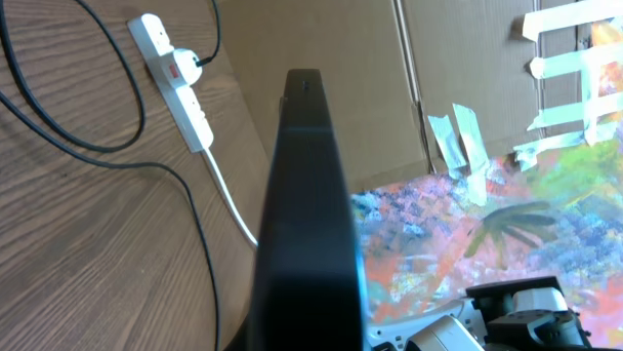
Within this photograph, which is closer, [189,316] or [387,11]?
[189,316]

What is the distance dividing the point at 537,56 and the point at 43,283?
1.047 meters

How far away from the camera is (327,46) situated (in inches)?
32.90

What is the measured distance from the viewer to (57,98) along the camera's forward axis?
0.304 m

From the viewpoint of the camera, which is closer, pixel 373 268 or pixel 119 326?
pixel 119 326

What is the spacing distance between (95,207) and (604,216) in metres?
1.331

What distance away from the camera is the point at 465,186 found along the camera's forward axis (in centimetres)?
100.1

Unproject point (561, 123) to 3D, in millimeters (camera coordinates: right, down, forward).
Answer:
(683, -142, 915)

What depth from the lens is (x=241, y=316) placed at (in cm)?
54.5

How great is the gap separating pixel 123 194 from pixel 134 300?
0.111 metres

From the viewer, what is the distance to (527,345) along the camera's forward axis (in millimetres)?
244

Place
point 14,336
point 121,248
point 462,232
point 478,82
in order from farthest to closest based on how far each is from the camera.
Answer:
point 462,232, point 478,82, point 121,248, point 14,336

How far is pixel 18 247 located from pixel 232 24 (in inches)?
28.64

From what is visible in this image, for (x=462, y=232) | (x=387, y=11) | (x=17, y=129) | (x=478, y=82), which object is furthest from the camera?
(x=462, y=232)

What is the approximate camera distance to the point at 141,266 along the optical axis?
1.158 ft

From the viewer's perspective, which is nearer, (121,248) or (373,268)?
(121,248)

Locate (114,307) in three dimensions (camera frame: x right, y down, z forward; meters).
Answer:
(-0.184, 0.123, 0.304)

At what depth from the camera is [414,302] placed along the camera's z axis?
118.9 cm

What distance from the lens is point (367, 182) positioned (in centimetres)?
98.9

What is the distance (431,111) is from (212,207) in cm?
64.2

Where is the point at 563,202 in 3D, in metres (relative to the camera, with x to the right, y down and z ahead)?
(0.770, 0.083, 1.022)

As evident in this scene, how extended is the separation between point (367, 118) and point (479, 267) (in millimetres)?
659

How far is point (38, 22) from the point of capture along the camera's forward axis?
0.306 m
